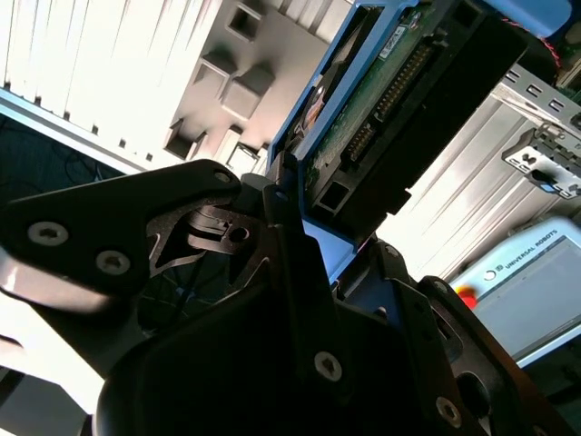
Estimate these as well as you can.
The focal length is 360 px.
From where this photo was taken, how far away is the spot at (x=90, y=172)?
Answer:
1.463 meters
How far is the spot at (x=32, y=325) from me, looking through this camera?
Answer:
0.066 meters
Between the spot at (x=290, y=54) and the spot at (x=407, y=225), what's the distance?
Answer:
0.291 meters
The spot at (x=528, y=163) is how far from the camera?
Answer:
0.335 meters
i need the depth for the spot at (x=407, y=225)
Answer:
0.532 meters
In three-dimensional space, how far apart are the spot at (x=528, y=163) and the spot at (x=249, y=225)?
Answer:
0.329 meters
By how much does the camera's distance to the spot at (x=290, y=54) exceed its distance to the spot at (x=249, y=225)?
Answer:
0.304 meters
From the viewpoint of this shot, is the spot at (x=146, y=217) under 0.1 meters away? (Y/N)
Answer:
Y
